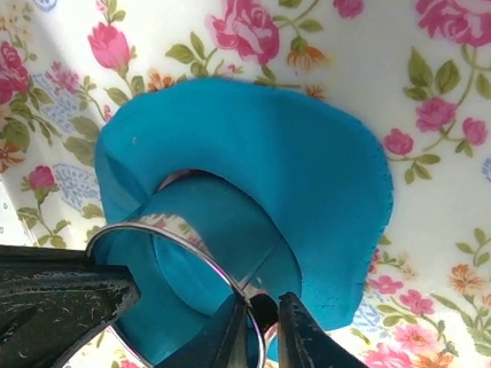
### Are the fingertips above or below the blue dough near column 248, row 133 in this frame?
Below.

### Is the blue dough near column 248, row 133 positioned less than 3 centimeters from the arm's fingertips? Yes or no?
No.

